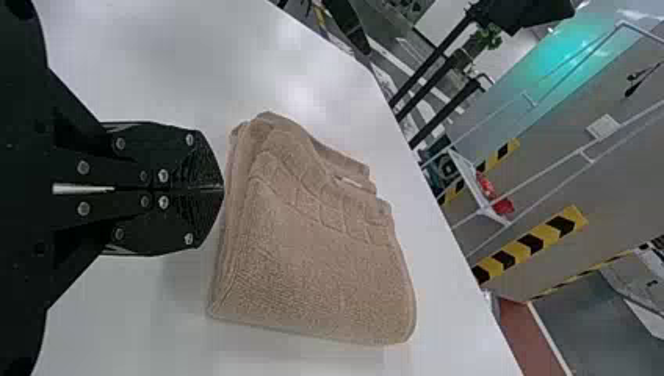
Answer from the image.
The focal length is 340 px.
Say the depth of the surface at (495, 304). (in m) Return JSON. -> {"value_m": 2.016}
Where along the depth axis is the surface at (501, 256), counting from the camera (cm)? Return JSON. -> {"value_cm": 211.1}
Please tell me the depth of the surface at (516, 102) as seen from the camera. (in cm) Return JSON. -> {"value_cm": 238.7}
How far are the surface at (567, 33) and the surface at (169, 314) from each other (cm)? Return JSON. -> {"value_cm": 289.8}
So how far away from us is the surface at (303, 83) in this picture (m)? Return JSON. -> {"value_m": 0.601}
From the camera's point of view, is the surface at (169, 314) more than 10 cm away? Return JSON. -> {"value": true}
